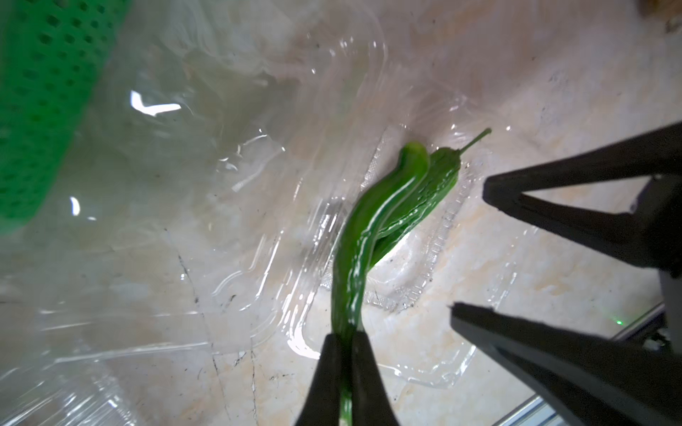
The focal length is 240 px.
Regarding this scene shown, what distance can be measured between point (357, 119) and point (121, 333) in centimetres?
22.6

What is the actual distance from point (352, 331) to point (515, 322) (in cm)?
5.4

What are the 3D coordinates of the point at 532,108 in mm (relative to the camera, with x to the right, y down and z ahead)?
(163, -82, 204)

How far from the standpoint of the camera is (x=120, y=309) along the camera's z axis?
0.557 ft

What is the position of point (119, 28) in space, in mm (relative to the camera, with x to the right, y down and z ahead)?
(-128, -98, 137)

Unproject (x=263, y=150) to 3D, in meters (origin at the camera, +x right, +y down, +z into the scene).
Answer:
(-0.056, -0.039, 0.167)

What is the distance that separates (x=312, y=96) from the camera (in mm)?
166

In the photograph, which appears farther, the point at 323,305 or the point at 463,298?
the point at 463,298

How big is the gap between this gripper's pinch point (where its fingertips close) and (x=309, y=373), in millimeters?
150

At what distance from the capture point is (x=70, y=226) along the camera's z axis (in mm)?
153

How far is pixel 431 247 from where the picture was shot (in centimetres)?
21.3

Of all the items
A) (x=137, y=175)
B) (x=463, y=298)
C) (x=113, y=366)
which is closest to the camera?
(x=137, y=175)

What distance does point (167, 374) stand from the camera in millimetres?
187

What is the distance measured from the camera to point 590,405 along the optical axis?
7.5 centimetres

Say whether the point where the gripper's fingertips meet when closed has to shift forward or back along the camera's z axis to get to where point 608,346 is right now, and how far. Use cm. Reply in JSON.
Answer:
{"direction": "back", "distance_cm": 3.5}

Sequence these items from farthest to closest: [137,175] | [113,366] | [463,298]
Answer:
1. [463,298]
2. [113,366]
3. [137,175]

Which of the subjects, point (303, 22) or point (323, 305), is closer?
point (303, 22)

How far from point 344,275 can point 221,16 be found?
16.3cm

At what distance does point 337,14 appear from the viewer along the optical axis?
15.9cm

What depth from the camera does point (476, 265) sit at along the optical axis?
227mm

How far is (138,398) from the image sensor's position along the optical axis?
18.6 cm

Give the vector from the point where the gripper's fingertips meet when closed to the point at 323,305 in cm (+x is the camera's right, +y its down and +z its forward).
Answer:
(-1.6, 2.5, 10.7)

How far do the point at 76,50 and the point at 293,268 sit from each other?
6.96 inches

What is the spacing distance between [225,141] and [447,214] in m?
0.184

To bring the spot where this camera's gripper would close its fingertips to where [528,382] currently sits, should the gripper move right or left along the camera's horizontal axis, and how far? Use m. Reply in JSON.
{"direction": "right", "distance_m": 0.066}

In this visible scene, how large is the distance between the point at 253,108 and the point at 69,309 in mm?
180

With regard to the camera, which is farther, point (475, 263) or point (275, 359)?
point (475, 263)
